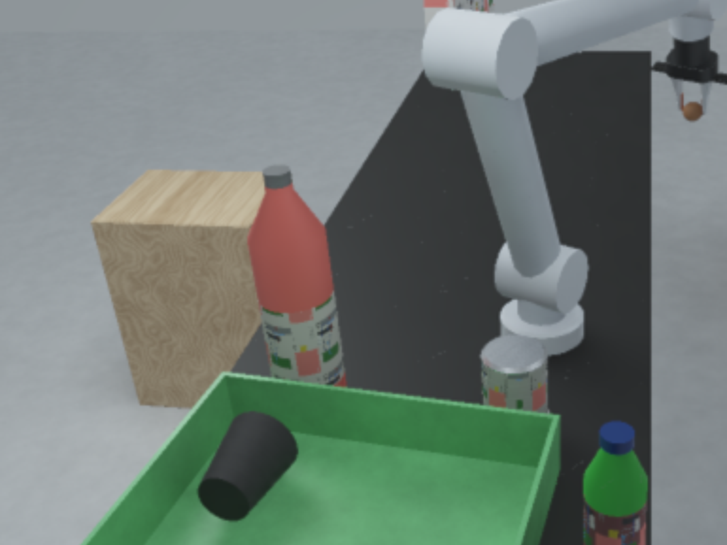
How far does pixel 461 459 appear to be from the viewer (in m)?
1.08

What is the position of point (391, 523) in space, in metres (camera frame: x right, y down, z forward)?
(0.030, 0.261, 1.009)

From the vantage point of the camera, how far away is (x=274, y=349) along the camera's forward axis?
1142 millimetres

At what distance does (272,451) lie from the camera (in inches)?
40.82

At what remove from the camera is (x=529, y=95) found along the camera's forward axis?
2105mm

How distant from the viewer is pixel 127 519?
3.257 feet

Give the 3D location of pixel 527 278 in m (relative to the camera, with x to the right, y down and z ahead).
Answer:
(0.207, 0.007, 1.206)

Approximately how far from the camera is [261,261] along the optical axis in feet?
3.55

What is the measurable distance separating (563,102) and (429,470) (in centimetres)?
118.9

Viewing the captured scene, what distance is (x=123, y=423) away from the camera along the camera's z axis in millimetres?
2442

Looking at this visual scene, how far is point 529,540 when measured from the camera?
908 mm

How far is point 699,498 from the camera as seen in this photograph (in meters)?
1.98

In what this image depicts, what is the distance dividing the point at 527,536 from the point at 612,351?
0.40 metres

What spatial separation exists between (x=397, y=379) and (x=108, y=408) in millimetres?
1457

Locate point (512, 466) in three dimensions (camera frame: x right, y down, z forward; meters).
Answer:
(0.165, 0.215, 1.062)

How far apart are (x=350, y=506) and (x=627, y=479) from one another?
32.9 cm

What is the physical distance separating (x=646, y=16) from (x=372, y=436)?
2.068ft
